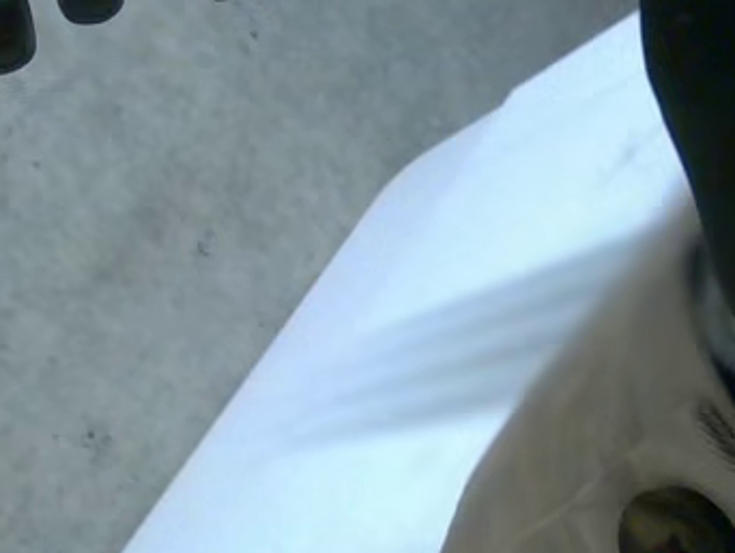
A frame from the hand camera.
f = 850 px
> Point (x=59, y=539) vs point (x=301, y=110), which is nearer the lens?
Point (x=59, y=539)
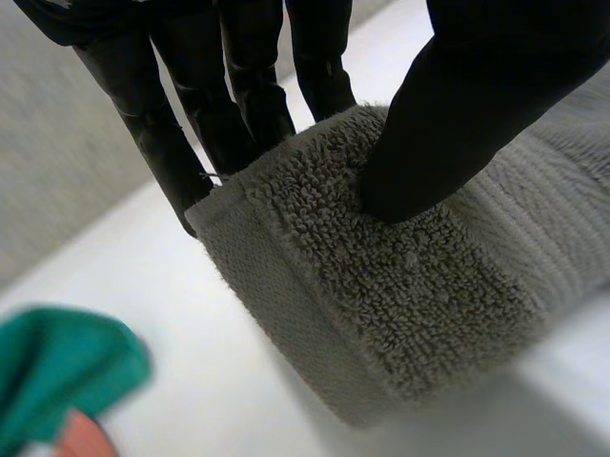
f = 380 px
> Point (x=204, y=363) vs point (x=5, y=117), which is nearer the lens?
Point (x=204, y=363)
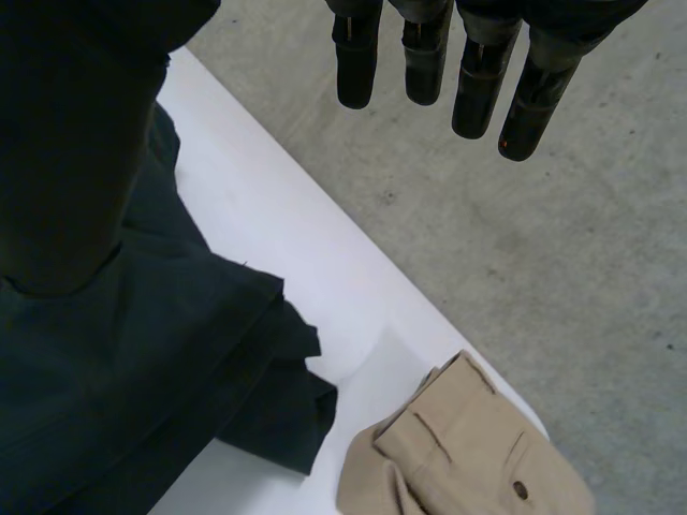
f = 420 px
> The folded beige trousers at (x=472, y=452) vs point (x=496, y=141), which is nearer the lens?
The folded beige trousers at (x=472, y=452)
